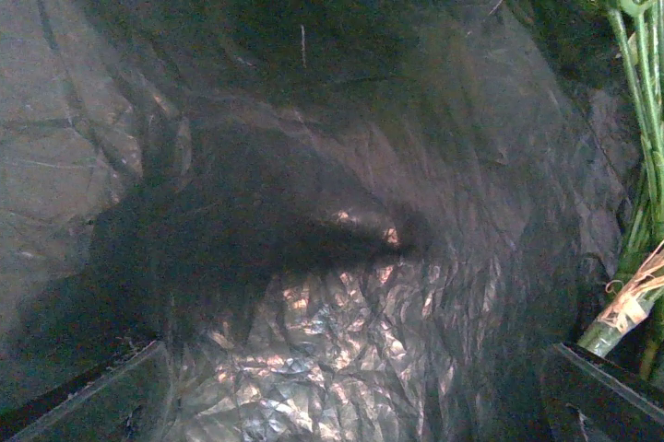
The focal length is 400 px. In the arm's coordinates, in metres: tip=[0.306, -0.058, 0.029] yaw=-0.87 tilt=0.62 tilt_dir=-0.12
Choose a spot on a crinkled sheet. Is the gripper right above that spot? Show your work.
Crinkled sheet: pixel (345, 304)
Where the gripper would land: (317, 335)
Gap right in the image ~ 0.009 m
Gap up in the image ~ 0.008 m
Image right, in the arm's axes = (cos(yaw), sin(yaw)) = (cos(-0.87), sin(-0.87)) = (0.645, -0.764)
Image up, in the arm's axes = (-sin(yaw), cos(yaw)) = (0.764, 0.645)
Move = gap right * image right + gap up * image up = 0.009 * (0.645, -0.764) + 0.008 * (0.764, 0.645) = (0.012, -0.002) m
Goal = tip + move = (0.306, -0.058) + (0.012, -0.002) = (0.318, -0.060) m
Length of the move = sqrt(0.012**2 + (-0.002)**2) = 0.012 m
Lined up (within 0.02 m)? 0.012 < 0.02, so yes
